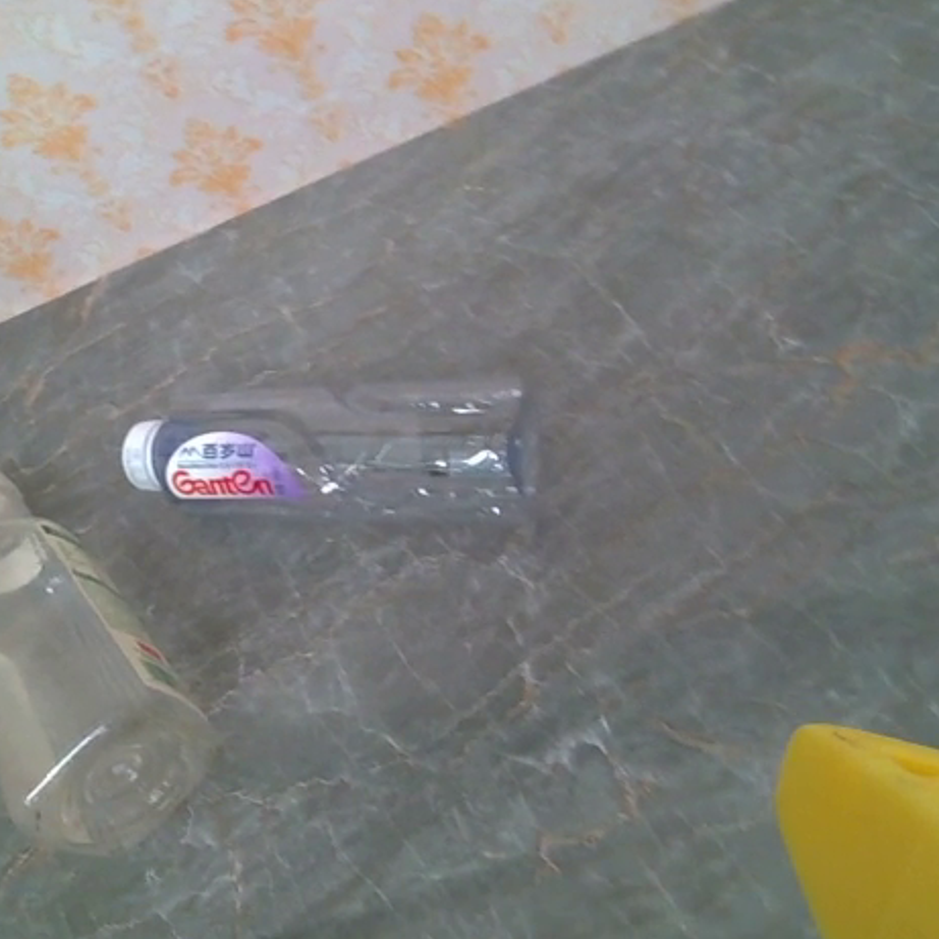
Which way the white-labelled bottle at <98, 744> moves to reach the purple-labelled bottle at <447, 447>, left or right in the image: right.
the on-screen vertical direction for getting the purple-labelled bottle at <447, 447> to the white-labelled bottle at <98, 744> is down
